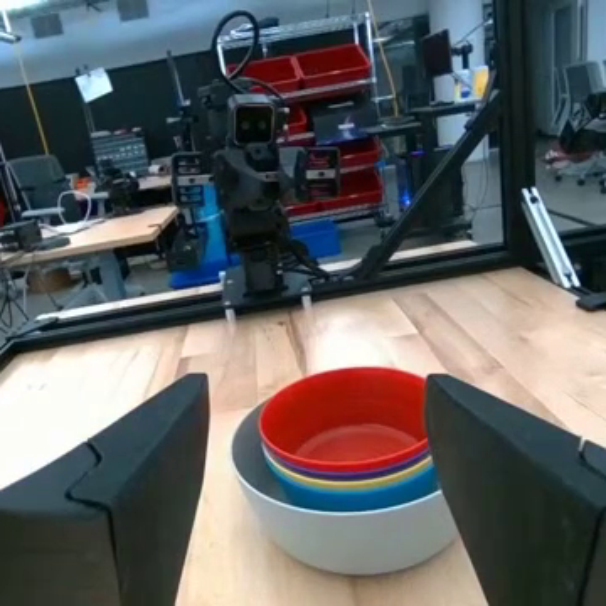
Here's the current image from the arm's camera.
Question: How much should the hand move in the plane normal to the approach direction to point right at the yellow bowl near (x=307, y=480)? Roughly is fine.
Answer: Right by 0.01 m, down by 0.14 m.

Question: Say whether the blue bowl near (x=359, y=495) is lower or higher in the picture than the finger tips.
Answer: Lower.

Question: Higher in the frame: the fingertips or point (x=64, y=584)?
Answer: The fingertips.

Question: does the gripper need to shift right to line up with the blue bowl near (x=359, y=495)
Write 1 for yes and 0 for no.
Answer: 1

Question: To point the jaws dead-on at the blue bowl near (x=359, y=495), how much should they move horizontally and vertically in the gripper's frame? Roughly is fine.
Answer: Right by 0.04 m, down by 0.14 m.

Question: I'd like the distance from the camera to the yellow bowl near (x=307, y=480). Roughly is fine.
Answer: About 0.30 m.

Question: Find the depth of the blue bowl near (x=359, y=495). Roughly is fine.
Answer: About 0.29 m.

